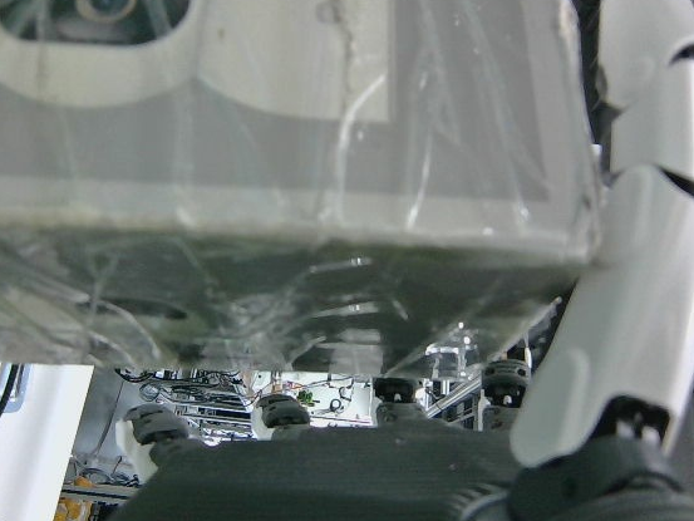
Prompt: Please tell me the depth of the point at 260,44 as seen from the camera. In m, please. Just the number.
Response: 0.100

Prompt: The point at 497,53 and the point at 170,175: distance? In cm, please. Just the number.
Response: 6.1

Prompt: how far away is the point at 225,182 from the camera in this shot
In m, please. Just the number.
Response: 0.093

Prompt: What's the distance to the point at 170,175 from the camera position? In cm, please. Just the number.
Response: 9.2

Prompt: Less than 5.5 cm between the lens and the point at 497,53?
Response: nope

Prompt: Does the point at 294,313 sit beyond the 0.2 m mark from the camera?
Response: nope

